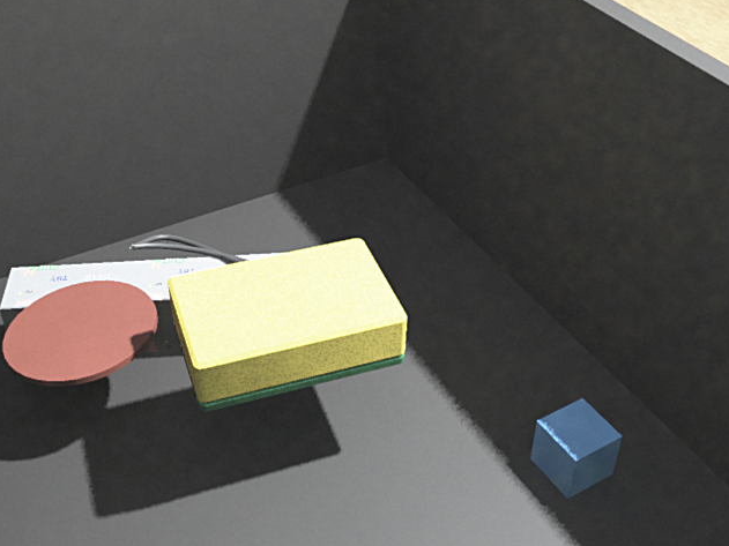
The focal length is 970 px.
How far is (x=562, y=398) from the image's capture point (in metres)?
0.589

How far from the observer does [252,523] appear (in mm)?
520

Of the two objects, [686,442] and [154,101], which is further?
[154,101]

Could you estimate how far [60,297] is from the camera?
57.9 cm

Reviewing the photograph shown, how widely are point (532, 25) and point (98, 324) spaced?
0.305 m

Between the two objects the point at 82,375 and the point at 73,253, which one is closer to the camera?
the point at 82,375

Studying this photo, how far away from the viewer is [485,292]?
2.178 ft

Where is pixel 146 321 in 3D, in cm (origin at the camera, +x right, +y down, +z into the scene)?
(-12.5, 2.8, 55.5)

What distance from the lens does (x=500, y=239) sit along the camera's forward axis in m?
0.672

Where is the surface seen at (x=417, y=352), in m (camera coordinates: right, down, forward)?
(0.034, 0.051, 0.620)

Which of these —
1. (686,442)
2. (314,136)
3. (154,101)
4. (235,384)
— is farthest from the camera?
(314,136)

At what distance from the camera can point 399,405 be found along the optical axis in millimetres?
585

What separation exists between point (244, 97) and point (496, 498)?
13.16 inches

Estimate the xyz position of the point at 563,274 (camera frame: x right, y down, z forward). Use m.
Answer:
(0.127, 0.001, 0.618)

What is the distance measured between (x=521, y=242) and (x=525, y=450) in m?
0.154

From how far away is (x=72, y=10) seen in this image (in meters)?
0.591

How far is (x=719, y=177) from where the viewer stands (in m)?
0.471

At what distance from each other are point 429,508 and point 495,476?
4.4 centimetres

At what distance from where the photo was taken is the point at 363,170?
0.778 meters

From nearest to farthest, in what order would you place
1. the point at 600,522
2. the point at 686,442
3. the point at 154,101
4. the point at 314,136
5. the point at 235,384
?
the point at 235,384 → the point at 600,522 → the point at 686,442 → the point at 154,101 → the point at 314,136

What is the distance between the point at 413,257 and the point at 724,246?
25.5 centimetres

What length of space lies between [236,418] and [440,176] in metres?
0.252

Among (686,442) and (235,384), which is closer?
(235,384)
